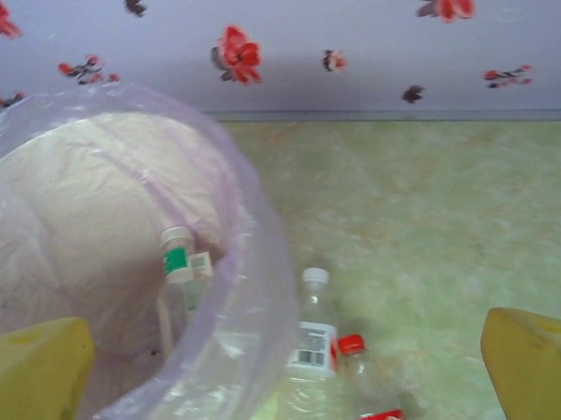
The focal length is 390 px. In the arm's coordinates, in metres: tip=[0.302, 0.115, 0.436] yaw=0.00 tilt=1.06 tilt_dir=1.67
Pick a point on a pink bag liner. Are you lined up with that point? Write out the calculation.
Pink bag liner: pixel (246, 270)
Going straight down, the gripper lands: below the image
Error right in the image ≈ -0.042 m
Error up in the image ≈ 0.065 m
Image right, in the arm's axes = (cos(yaw), sin(yaw)) = (cos(0.00), sin(0.00)) = (1.000, 0.000)
Image up, in the arm's axes = (-sin(yaw), cos(yaw)) = (0.000, 1.000)
Move = error right * image right + error up * image up = -0.042 * (1.000, 0.000) + 0.065 * (0.000, 1.000) = (-0.042, 0.065) m
Target = tip + move = (0.302, 0.115) + (-0.042, 0.065) = (0.260, 0.180) m
Distance to move = sqrt((-0.042)^2 + 0.065^2) = 0.077 m
Lined up (within 0.02 m)? 0.077 >= 0.02, so no
